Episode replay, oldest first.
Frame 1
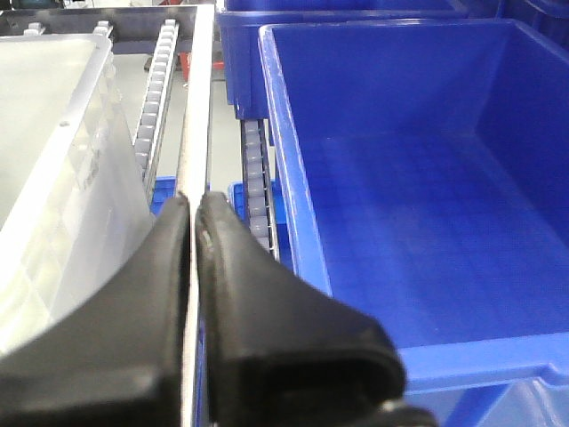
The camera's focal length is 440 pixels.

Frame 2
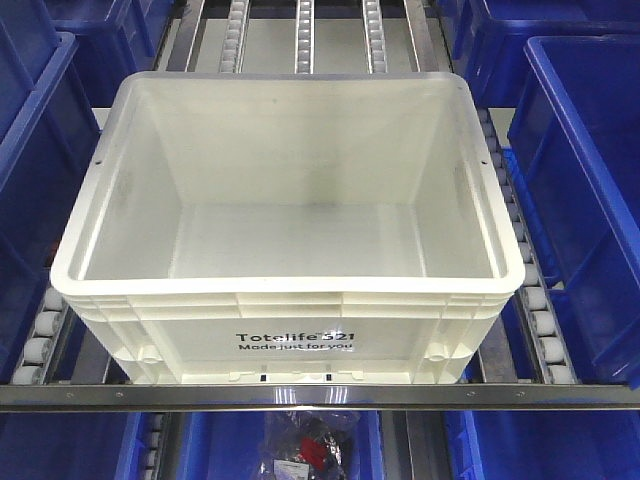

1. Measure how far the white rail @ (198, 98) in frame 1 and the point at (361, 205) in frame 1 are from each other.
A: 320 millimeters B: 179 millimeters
A
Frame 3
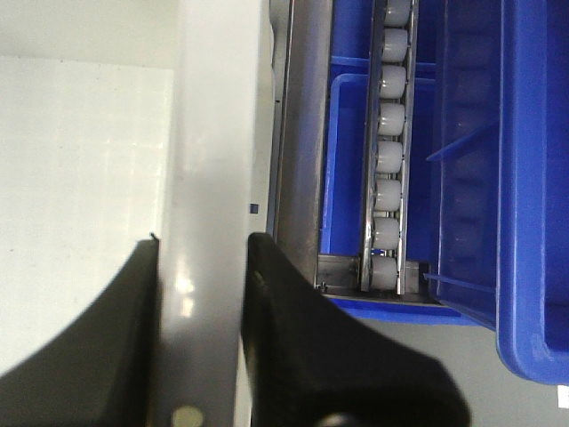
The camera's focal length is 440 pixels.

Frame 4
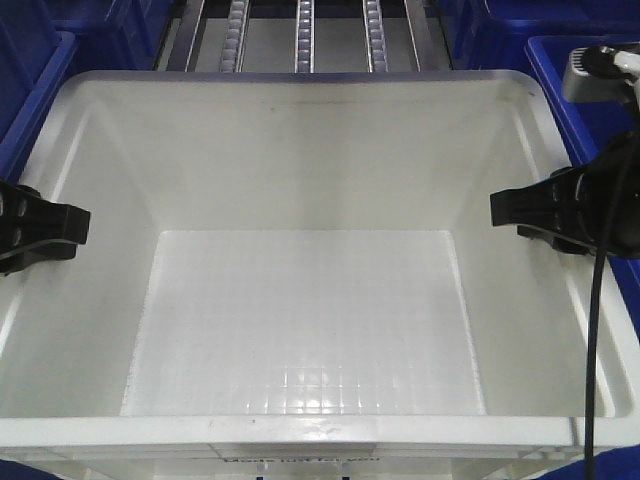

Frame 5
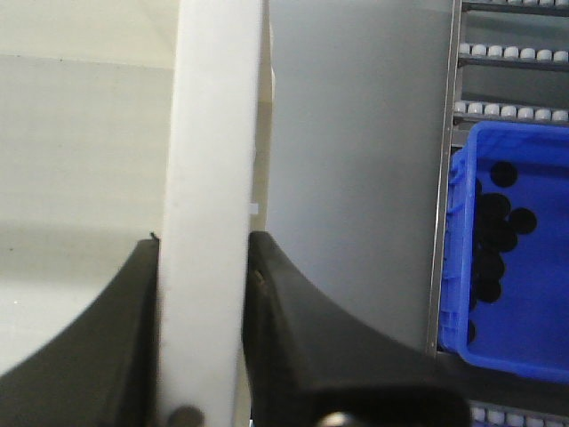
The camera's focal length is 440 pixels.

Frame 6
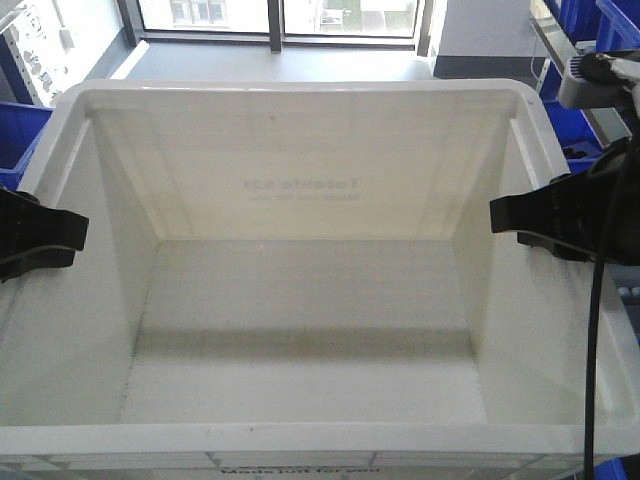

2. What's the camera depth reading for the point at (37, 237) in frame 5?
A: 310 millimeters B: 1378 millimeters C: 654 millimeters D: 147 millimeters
A
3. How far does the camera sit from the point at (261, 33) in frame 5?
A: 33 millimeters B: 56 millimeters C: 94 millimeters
C
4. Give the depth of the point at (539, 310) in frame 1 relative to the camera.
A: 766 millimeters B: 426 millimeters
B
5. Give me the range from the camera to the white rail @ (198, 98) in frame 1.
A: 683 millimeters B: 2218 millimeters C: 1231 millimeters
A
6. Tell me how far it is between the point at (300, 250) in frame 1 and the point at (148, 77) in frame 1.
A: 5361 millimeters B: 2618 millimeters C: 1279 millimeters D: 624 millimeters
D
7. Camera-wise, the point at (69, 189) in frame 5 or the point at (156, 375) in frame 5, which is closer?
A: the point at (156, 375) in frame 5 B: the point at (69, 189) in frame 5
A
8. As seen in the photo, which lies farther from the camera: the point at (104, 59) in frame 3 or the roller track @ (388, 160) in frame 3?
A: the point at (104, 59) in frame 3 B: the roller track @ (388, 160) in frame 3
B
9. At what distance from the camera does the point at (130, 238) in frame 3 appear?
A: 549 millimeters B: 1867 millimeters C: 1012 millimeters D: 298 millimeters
D
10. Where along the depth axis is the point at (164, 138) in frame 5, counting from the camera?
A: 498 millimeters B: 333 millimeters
B
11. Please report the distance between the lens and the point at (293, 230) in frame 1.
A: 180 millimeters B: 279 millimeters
B
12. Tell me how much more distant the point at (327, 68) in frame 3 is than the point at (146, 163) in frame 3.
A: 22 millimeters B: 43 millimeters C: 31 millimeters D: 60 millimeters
D
